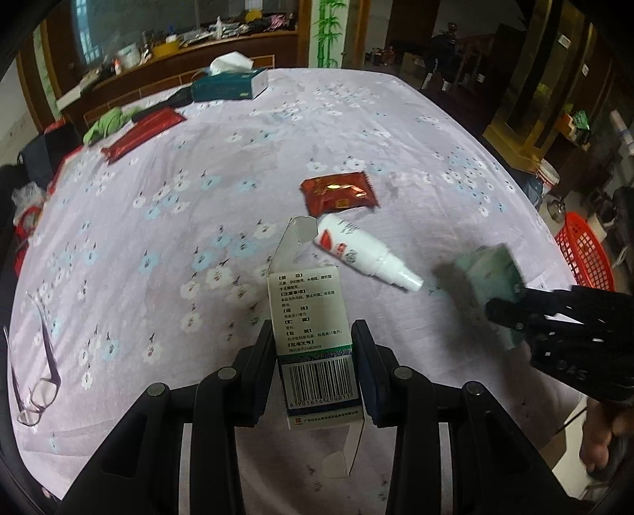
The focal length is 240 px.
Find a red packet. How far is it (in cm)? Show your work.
Location: (340, 192)
Edge pixels: (305, 199), (371, 187)
Size in the image = √((371 - 305)² + (199 - 187)²) = 67 px
Real size ≈ 6.8 cm
Depth = focal length · real size / size in the image = 240 · 6.8 / 67 = 24.4 cm
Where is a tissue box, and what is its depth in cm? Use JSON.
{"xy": [228, 84], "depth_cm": 36.3}
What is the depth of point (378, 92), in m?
0.456
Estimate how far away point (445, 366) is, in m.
0.169
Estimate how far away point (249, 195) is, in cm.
25.3
